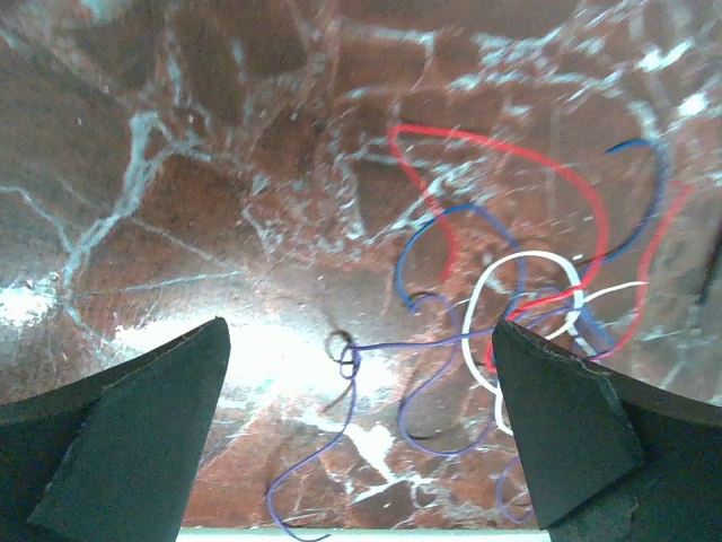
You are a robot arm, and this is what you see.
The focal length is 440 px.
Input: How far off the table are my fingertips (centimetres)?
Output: 6.7
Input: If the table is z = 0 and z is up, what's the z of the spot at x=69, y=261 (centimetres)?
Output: 0.0
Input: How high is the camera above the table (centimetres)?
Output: 19.6
